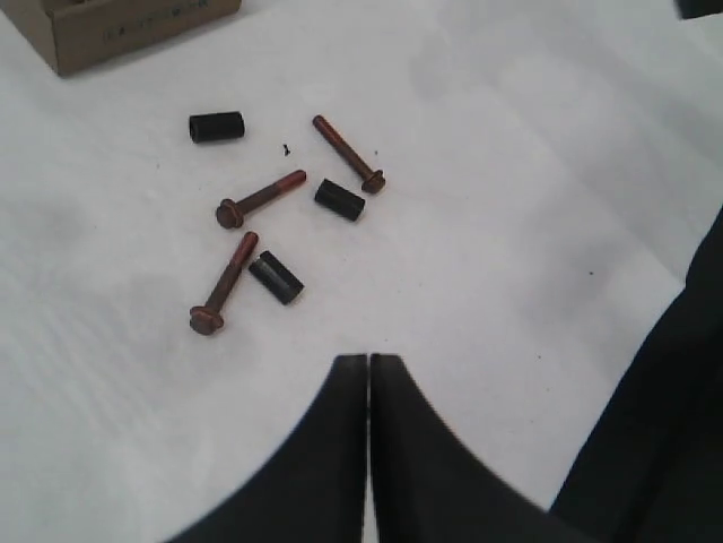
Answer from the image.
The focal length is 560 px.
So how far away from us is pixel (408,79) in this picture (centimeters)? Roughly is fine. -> 48 cm.
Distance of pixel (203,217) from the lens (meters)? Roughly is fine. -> 0.36 m.
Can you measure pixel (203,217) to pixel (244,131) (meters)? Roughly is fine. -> 0.08 m.
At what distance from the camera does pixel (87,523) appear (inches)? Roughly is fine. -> 11 in.
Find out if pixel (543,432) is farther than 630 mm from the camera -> No.
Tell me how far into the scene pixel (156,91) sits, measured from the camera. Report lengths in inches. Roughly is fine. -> 15 in.
